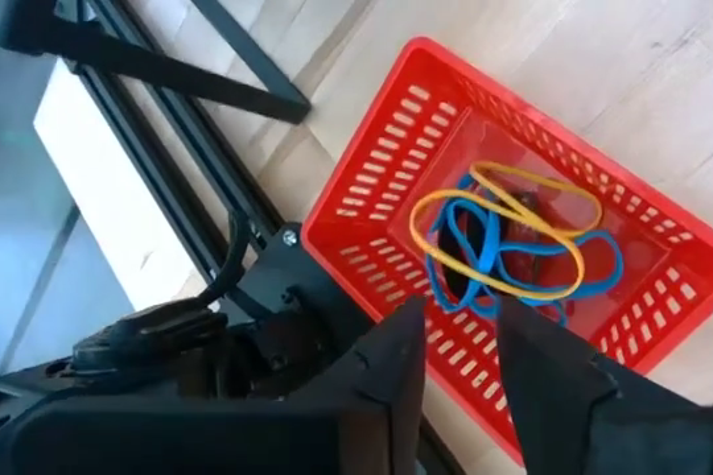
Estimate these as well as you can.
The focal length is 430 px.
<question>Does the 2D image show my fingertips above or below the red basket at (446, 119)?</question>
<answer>The fingertips appear below the red basket at (446, 119) in the 2D image.</answer>
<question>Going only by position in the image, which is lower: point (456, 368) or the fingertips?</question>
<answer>Point (456, 368) is lower in the image.</answer>
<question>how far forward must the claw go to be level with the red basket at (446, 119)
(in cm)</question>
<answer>That'd be 13.7 centimeters.</answer>
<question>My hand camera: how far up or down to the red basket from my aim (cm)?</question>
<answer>The red basket is 3.9 centimeters up.</answer>
